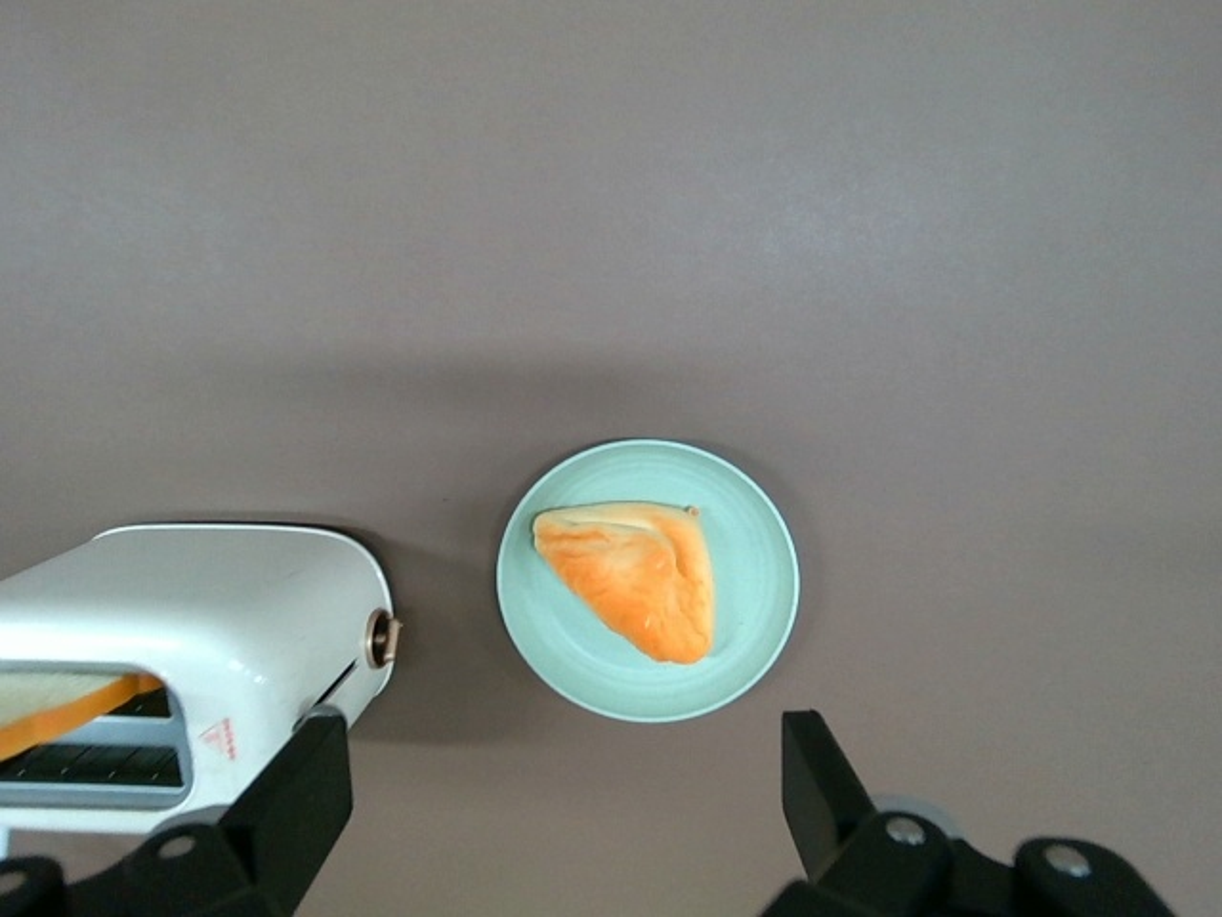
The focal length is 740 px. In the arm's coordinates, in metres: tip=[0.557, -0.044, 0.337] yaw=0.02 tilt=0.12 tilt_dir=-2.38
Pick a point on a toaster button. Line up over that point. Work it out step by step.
Toaster button: pixel (379, 640)
Where the gripper would land: (654, 431)
Error right in the image ≈ -0.182 m
Error up in the image ≈ -0.132 m
Image right, in the arm's axes = (cos(yaw), sin(yaw)) = (cos(0.02), sin(0.02)) = (1.000, 0.020)
Image up, in the arm's axes = (-sin(yaw), cos(yaw)) = (-0.020, 1.000)
Move = error right × image right + error up × image up = -0.182 × (1.000, 0.020) + (-0.132) × (-0.020, 1.000) = (-0.179, -0.136) m
Target = tip + move = (0.557, -0.044) + (-0.179, -0.136) = (0.378, -0.180) m
Length of the move = √((-0.179)² + (-0.136)²) = 0.225 m
Lined up already (within 0.02 m)? 0.225 ≥ 0.02, so no
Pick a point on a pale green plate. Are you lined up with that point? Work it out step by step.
Pale green plate: pixel (755, 547)
Where the gripper would land: (654, 431)
Error right in the image ≈ 0.067 m
Error up in the image ≈ -0.077 m
Image right, in the arm's axes = (cos(yaw), sin(yaw)) = (cos(0.02), sin(0.02)) = (1.000, 0.020)
Image up, in the arm's axes = (-sin(yaw), cos(yaw)) = (-0.020, 1.000)
Move = error right × image right + error up × image up = 0.067 × (1.000, 0.020) + (-0.077) × (-0.020, 1.000) = (0.069, -0.076) m
Target = tip + move = (0.557, -0.044) + (0.069, -0.076) = (0.626, -0.120) m
Length of the move = √(0.069² + (-0.076)²) = 0.103 m
Lined up (within 0.02 m)? 0.103 ≥ 0.02, so no
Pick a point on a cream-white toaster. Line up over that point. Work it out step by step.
Cream-white toaster: pixel (182, 619)
Where the gripper would land: (654, 431)
Error right in the image ≈ -0.236 m
Error up in the image ≈ -0.071 m
Image right, in the arm's axes = (cos(yaw), sin(yaw)) = (cos(0.02), sin(0.02)) = (1.000, 0.020)
Image up, in the arm's axes = (-sin(yaw), cos(yaw)) = (-0.020, 1.000)
Move = error right × image right + error up × image up = -0.236 × (1.000, 0.020) + (-0.071) × (-0.020, 1.000) = (-0.235, -0.076) m
Target = tip + move = (0.557, -0.044) + (-0.235, -0.076) = (0.322, -0.120) m
Length of the move = √((-0.235)² + (-0.076)²) = 0.247 m
Lined up already (within 0.02 m)? 0.247 ≥ 0.02, so no
